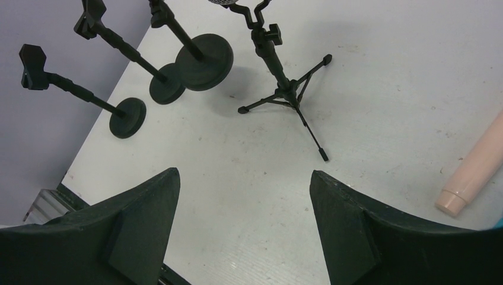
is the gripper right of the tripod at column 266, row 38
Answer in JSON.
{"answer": false}
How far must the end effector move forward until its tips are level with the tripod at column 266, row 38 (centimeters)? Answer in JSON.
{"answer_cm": 20.9}
